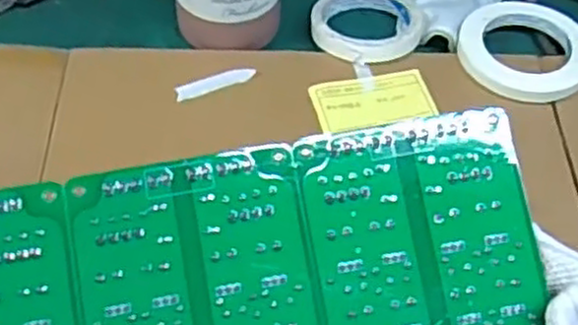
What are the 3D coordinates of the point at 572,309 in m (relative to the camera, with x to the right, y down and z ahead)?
(0.084, 0.043, 0.214)

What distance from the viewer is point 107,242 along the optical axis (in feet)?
0.73

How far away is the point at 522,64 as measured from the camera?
2.036ft

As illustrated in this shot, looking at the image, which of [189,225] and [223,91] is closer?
[189,225]

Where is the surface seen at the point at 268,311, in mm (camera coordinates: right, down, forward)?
(-6, 45, 223)

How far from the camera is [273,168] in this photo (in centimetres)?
23.1

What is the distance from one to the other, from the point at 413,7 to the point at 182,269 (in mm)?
478

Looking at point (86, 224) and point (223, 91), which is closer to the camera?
point (86, 224)

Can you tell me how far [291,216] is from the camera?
22.8cm

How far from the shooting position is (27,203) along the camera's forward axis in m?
0.23

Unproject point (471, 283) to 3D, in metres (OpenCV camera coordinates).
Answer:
(0.056, 0.037, 0.225)

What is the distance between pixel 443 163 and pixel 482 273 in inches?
1.42

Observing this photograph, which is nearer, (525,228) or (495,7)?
(525,228)

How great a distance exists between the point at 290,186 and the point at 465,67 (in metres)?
0.42

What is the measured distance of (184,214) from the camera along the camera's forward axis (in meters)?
0.23

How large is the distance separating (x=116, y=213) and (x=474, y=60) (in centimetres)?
44.5

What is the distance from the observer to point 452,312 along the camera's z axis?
0.732 ft

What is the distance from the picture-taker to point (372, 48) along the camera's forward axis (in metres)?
0.61

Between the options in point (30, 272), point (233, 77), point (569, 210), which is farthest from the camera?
point (233, 77)

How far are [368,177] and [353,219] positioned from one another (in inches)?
0.55

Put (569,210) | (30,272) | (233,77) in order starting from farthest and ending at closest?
(233,77)
(569,210)
(30,272)

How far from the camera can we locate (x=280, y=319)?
0.729ft

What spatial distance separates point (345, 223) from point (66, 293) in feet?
0.28
